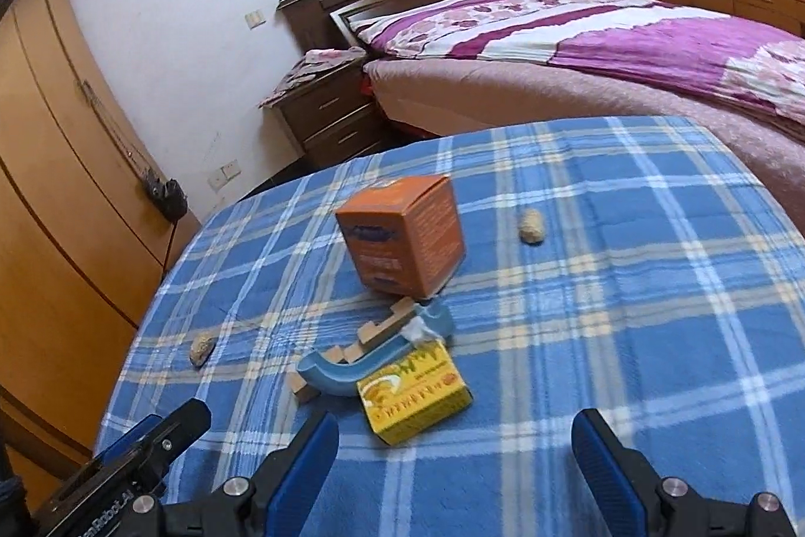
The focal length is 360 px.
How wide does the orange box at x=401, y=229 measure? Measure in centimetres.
5.9 centimetres
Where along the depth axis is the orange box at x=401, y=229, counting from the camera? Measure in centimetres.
15.3 centimetres
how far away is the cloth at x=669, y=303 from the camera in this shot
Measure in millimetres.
148 millimetres
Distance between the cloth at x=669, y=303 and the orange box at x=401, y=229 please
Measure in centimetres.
12.8 centimetres
